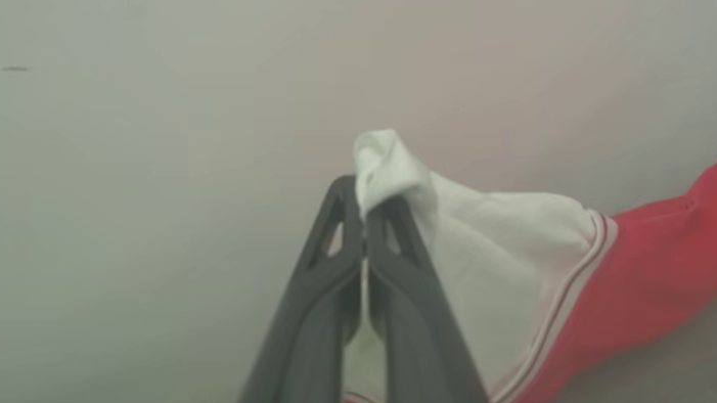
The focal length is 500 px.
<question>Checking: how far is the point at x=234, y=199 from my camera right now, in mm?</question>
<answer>397 mm</answer>
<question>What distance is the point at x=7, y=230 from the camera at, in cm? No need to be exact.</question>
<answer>37 cm</answer>
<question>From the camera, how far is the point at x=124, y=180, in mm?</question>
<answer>368 mm</answer>
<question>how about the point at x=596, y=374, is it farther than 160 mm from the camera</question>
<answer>yes</answer>
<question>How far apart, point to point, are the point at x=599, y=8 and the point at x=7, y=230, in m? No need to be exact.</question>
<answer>0.49 m</answer>
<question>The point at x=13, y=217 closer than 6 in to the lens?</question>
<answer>no</answer>
